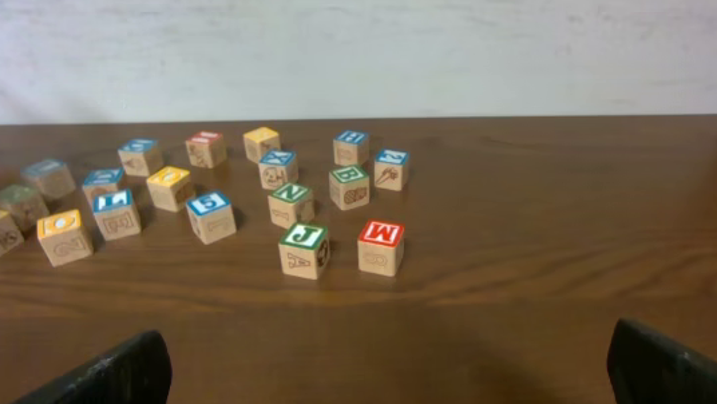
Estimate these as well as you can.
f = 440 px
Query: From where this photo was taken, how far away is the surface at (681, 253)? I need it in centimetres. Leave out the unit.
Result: 35.3
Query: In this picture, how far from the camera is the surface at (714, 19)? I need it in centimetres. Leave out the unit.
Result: 55.4
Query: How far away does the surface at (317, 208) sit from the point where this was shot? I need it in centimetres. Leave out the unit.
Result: 42.4
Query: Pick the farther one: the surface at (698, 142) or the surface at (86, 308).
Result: surface at (698, 142)
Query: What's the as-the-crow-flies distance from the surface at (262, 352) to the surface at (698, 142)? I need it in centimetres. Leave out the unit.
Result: 58.6
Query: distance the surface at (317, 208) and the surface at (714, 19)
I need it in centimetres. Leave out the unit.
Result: 58.8
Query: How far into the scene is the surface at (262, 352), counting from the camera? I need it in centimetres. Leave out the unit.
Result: 28.5
